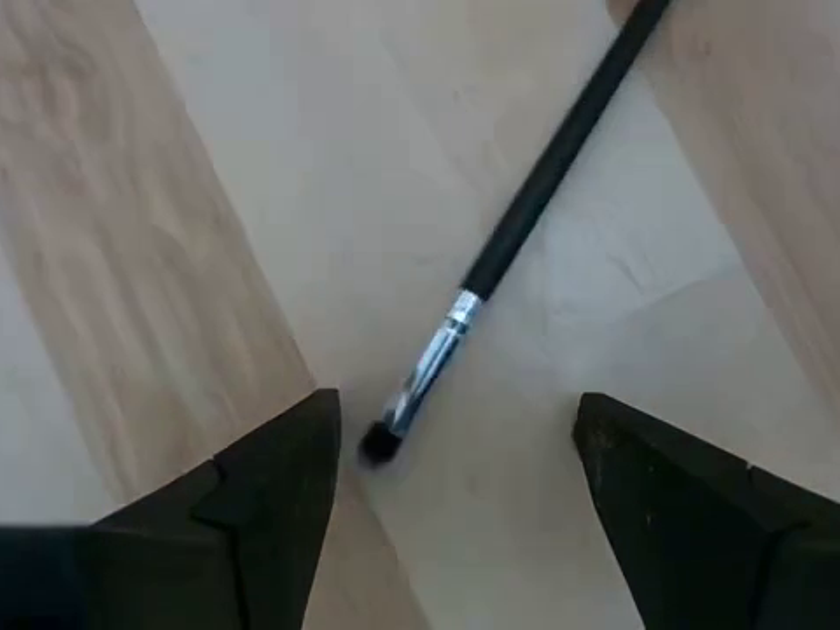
Euclidean distance to the thin dark brush seen at 524,228 from fingertips (cm) = 3.9
